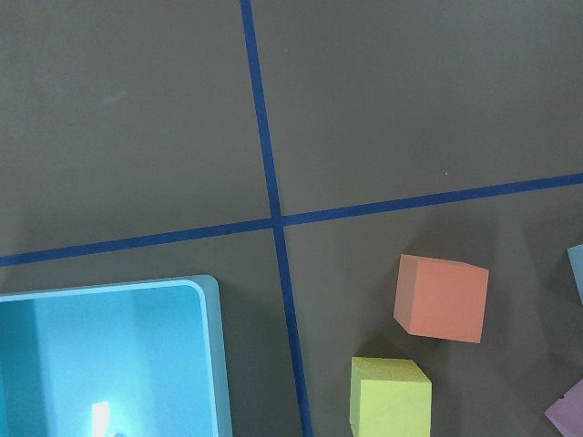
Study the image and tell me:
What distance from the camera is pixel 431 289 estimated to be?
0.404 meters

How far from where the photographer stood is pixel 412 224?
465 mm

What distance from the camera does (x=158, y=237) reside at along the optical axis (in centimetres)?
46.9

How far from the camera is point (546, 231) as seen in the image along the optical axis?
464mm

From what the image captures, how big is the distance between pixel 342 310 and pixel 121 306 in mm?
244

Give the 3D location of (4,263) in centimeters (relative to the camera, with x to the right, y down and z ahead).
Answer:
(-32.1, 4.8, 47.1)

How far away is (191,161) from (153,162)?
0.042 m

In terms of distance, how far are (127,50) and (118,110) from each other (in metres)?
0.067

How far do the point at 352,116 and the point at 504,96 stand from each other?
16.6 centimetres

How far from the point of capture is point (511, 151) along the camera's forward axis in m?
0.462

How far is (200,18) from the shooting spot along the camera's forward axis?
1.521 feet

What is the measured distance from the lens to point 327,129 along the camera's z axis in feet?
1.522

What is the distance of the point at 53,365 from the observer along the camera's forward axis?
0.469 metres

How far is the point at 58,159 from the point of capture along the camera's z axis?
1.539 ft

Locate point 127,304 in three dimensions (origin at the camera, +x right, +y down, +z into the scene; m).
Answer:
(-0.181, 0.093, 0.467)

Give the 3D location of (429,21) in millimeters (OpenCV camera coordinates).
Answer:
(151, -217, 460)

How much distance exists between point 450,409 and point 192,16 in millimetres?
519

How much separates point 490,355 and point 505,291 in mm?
73
